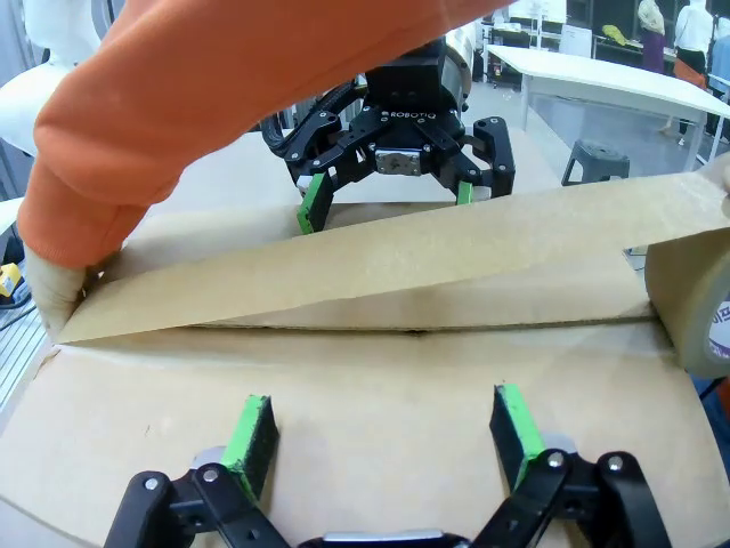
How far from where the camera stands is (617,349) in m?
0.171

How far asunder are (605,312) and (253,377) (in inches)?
6.92

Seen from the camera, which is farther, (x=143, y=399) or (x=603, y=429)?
(x=143, y=399)

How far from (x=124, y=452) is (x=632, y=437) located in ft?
0.687

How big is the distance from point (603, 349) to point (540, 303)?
0.143 ft

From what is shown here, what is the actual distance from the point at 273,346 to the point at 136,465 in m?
0.087

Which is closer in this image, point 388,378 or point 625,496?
point 625,496

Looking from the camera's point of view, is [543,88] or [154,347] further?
[543,88]

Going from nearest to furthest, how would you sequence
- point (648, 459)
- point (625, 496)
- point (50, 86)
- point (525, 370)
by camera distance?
point (625, 496), point (648, 459), point (525, 370), point (50, 86)

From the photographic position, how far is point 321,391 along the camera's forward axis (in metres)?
0.158

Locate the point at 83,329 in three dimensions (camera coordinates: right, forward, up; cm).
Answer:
(-17.1, 20.8, -2.6)

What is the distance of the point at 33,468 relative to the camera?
0.459 ft

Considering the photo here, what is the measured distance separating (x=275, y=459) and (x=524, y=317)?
0.435 feet

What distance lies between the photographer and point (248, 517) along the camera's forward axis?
7.9 centimetres

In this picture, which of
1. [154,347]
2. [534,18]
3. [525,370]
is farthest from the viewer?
[534,18]

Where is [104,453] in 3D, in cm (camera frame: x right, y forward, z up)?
(-11.9, 15.0, -7.7)

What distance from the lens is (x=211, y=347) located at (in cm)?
19.7

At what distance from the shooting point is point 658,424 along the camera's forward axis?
0.125 metres

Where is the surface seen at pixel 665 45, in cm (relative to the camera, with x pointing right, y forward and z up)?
(352.7, 330.2, 283.5)

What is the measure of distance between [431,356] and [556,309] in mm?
77

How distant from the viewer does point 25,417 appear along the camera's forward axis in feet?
0.534

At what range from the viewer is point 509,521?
74mm

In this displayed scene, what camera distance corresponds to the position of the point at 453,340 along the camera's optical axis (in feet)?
0.624
